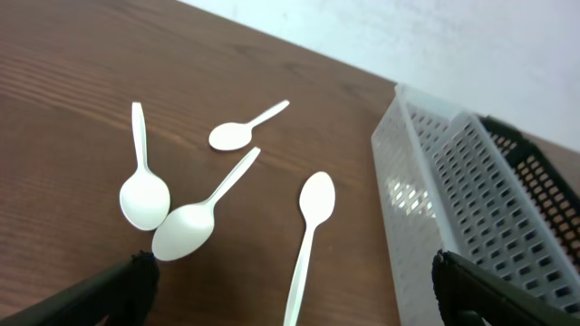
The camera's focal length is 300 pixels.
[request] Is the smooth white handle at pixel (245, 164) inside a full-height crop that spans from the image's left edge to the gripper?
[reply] yes
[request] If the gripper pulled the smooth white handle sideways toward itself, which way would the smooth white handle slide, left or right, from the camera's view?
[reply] right
